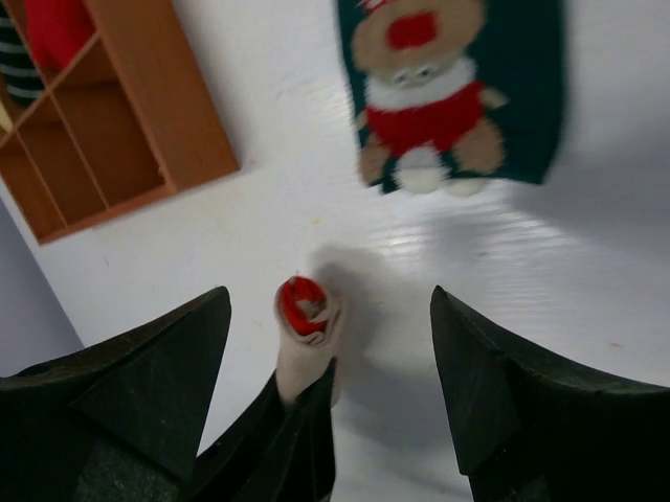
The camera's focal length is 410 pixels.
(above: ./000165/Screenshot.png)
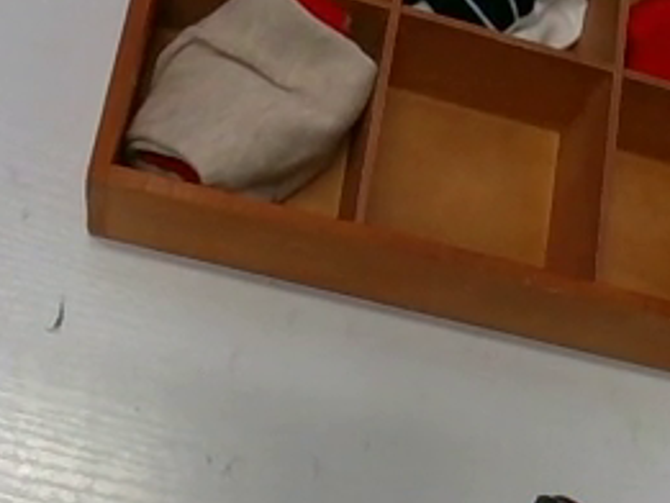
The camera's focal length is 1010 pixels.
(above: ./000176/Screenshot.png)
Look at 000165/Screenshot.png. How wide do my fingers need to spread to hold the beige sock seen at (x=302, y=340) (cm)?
3.4
